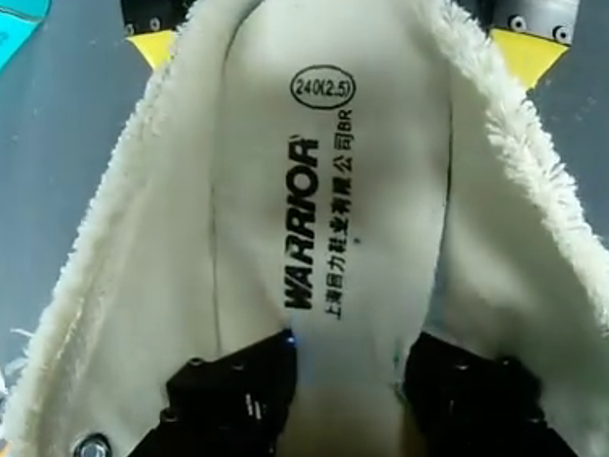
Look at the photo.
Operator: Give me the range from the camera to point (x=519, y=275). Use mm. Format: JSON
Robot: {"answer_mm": 65}
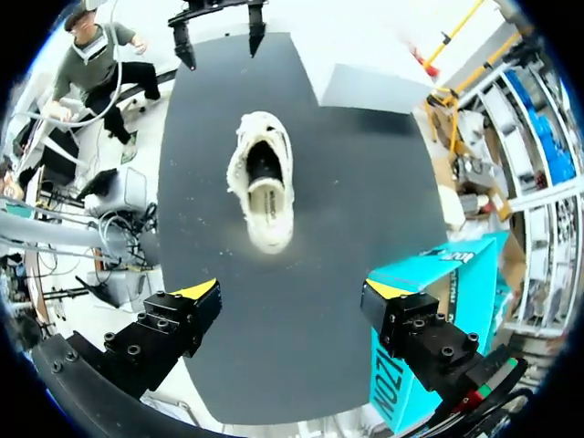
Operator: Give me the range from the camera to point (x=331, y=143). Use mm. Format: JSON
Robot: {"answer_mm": 388}
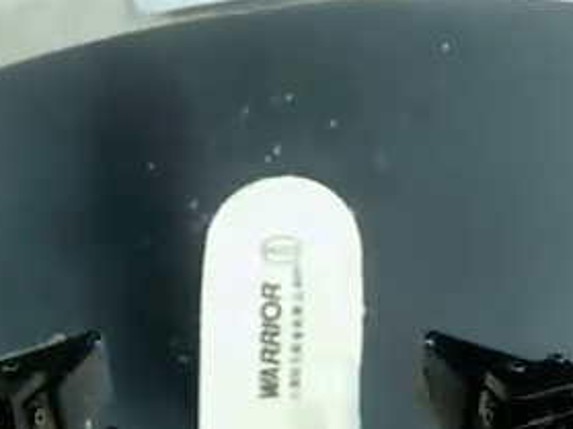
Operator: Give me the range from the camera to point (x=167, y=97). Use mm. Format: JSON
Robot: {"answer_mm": 307}
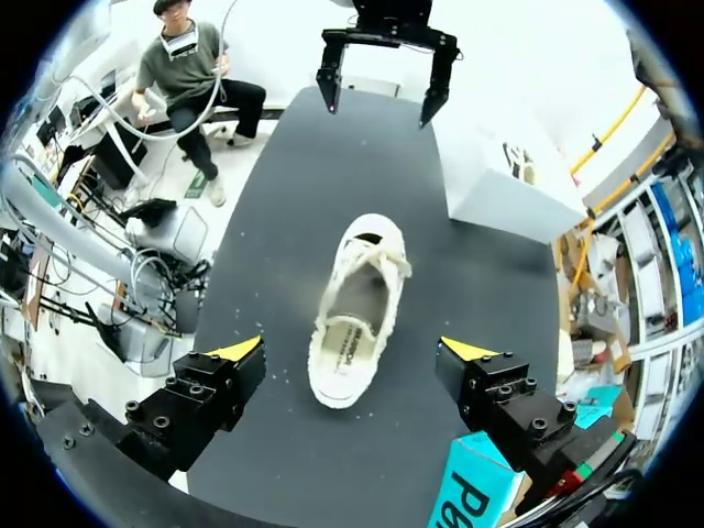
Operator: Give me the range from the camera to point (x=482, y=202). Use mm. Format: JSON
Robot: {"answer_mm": 338}
